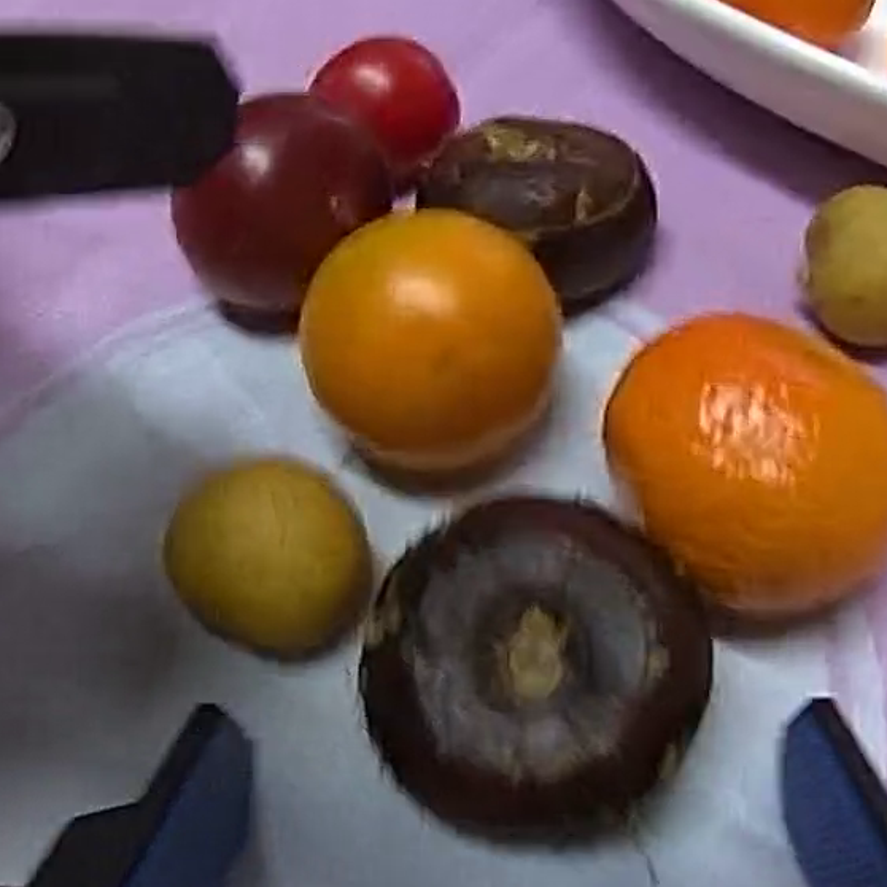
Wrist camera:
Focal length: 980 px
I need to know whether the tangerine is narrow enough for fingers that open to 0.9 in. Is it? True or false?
false
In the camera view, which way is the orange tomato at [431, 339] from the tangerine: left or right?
left
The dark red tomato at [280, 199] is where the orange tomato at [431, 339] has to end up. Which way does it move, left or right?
left
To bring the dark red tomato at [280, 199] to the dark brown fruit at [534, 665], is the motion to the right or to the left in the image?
right
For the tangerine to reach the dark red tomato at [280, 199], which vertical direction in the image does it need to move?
up
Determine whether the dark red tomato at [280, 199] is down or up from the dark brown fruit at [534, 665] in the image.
up
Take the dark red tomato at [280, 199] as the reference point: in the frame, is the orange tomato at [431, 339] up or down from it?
down
